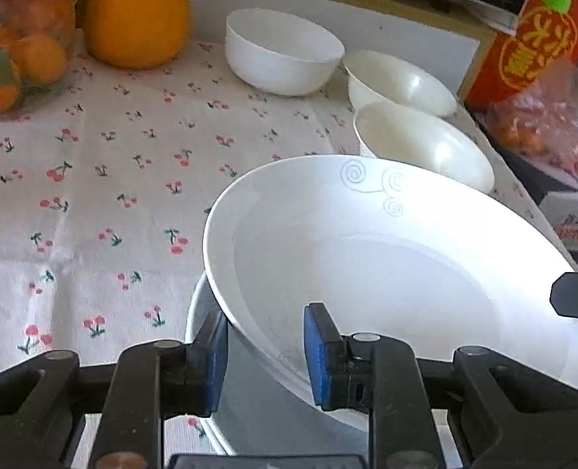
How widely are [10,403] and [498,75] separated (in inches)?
32.93

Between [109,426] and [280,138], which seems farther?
[280,138]

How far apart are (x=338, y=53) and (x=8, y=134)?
0.297 metres

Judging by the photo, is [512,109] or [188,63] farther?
[512,109]

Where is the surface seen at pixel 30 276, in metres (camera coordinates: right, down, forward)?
(-0.130, 0.023, 0.226)

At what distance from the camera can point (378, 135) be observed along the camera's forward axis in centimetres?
38.7

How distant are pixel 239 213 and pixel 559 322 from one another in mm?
147

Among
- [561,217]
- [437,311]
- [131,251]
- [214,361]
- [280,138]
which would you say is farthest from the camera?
[561,217]

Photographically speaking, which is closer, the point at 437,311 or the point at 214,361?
the point at 214,361

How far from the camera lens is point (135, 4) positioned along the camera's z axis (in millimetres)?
348

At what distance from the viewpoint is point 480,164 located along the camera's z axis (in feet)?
1.191

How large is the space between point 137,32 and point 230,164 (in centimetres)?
14.0

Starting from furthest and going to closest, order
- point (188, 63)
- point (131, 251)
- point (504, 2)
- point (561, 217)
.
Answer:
point (561, 217)
point (504, 2)
point (188, 63)
point (131, 251)

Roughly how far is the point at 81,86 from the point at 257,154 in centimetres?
15.1

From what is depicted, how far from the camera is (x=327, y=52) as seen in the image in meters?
0.450

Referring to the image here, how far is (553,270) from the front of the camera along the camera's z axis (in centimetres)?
20.7

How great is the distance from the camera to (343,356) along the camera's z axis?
109mm

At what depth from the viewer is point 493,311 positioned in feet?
0.709

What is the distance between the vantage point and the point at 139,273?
25.2 cm

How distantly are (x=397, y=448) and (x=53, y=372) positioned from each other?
2.49 inches

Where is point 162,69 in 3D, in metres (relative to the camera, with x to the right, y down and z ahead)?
(-0.113, -0.147, 0.414)

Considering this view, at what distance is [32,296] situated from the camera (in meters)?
0.218

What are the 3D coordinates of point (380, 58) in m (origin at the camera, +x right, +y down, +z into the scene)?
(0.095, -0.179, 0.476)
